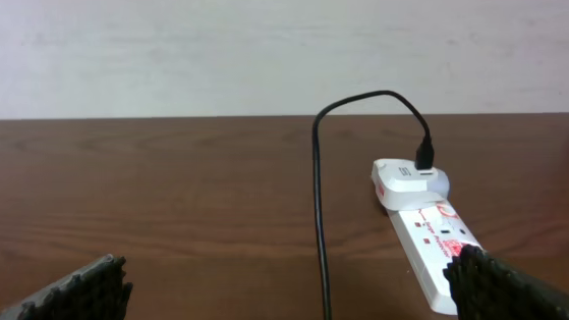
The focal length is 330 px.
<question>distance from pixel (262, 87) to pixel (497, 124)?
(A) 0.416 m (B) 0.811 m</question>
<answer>(A) 0.416 m</answer>
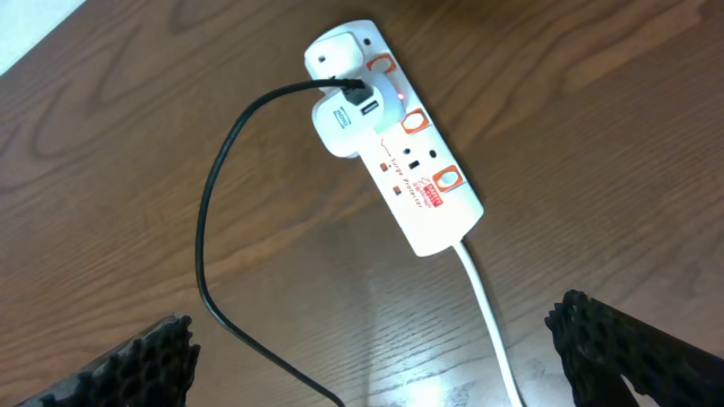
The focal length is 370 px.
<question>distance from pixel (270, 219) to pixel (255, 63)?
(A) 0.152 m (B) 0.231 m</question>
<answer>(A) 0.152 m</answer>
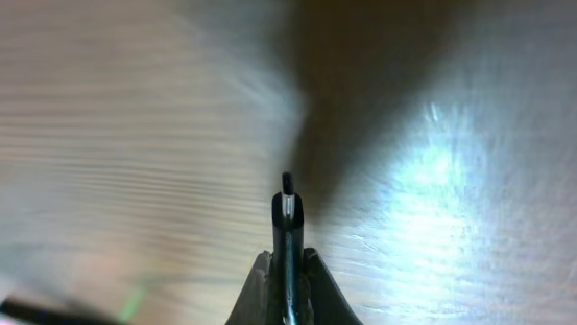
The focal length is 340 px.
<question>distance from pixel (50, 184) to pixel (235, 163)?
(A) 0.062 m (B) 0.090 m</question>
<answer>(B) 0.090 m</answer>
